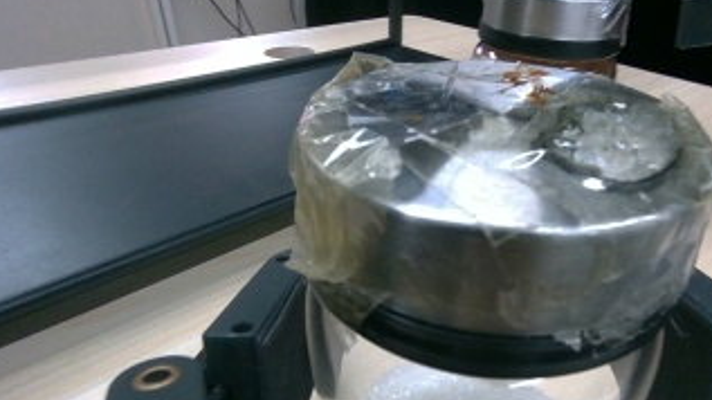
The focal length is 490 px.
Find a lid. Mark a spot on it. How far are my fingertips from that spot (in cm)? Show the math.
Where the fingertips would meet: pixel (472, 273), depth ≈ 11.4 cm
Lid: pixel (506, 183), depth ≈ 5.9 cm
Forward = object depth - fingertip depth = 5.9 - 11.4 = -5.5 cm
Right of the fingertips ≈ 0.0 cm
Down from the fingertips ≈ -1.4 cm
Straight-line distance = sqrt(forward^2 + right^2 + down^2) = sqrt((-5.5)^2 + 0.0^2 + (-1.4)^2) = 5.7 cm
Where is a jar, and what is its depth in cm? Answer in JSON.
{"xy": [580, 32], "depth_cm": 28.8}
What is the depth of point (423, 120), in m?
0.071
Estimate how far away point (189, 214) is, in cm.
24.5
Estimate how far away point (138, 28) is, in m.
1.440
